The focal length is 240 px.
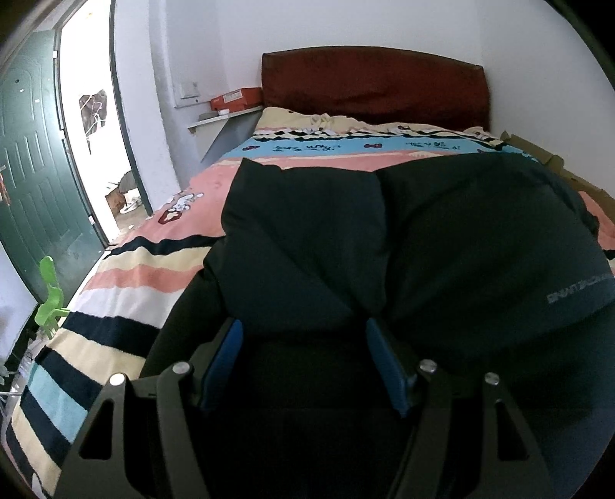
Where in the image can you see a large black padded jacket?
[442, 245]

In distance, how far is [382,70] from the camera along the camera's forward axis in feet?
3.196

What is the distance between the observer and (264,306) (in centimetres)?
13.5

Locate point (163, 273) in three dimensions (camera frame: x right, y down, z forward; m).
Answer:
(-0.176, 0.018, 0.261)

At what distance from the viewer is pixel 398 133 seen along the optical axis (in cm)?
95.6

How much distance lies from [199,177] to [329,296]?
69.6 centimetres

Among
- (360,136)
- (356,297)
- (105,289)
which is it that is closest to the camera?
(356,297)

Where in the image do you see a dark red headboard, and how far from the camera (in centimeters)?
(373, 80), 101.7 centimeters

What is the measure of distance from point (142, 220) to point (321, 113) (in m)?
1.665

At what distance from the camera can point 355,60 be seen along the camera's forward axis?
38.11 inches

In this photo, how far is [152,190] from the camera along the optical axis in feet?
3.270

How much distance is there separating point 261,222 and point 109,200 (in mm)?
2581

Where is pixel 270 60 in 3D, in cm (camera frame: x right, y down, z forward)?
(-19.9, -118.6, 103.7)

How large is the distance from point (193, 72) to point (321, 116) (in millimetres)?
760

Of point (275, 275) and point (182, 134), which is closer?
point (275, 275)

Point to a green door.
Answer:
(34, 165)

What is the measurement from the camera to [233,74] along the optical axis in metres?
1.166

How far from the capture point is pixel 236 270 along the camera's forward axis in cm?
13.9

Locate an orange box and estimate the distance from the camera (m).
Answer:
(236,98), 1.045 m

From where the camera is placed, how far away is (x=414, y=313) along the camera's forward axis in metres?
0.125

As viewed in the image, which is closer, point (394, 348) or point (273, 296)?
point (394, 348)

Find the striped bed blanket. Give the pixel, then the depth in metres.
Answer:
(127,276), 0.263 metres
